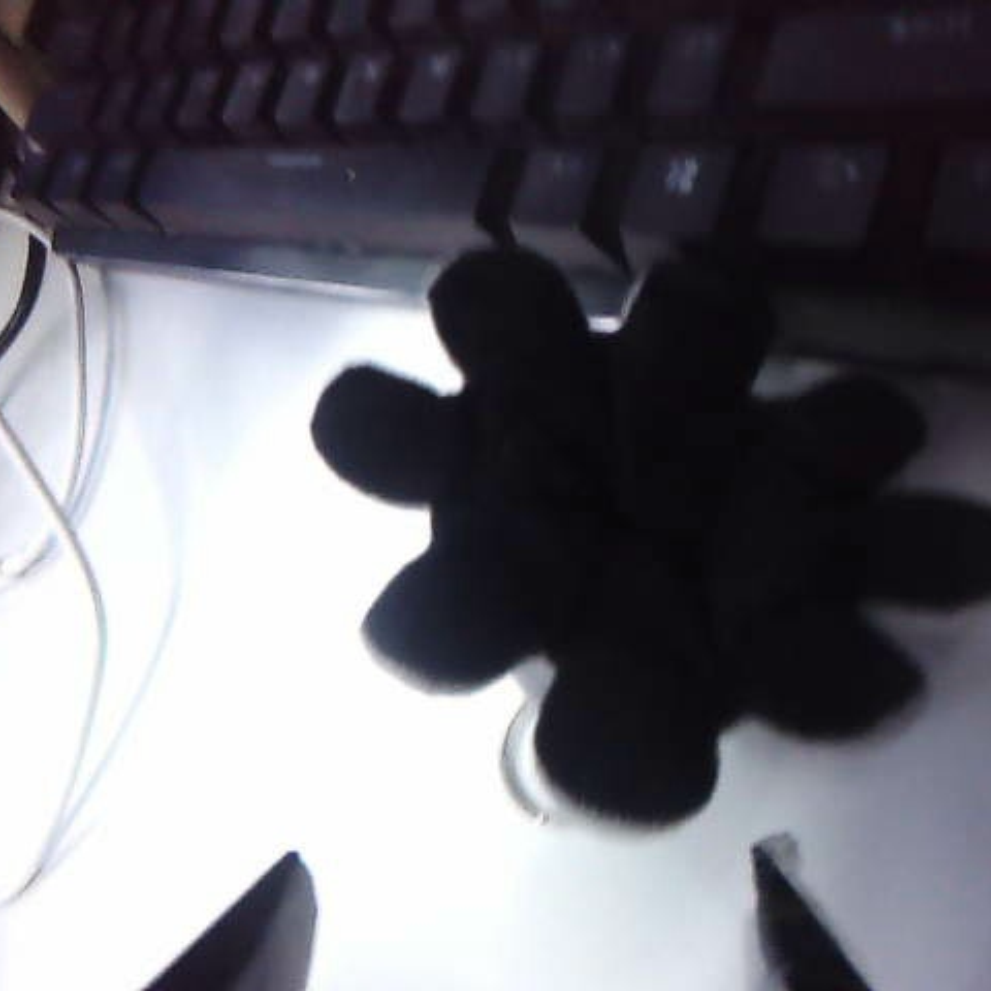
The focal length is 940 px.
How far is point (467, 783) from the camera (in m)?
0.189
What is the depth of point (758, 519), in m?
0.129
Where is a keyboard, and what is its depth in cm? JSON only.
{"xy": [624, 143], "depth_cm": 15.0}
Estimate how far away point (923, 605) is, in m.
0.120
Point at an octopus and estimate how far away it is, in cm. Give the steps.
Pixel: (645, 537)
Endpoints: (460, 373), (902, 709)
Size in pixels = sqrt((902 - 460)^2 + (709 - 373)^2) = 555 px
Actual size: about 7.4 cm
Distance = focal length * actual size / size in pixels = 940 * 7.4 / 555 = 12.5 cm
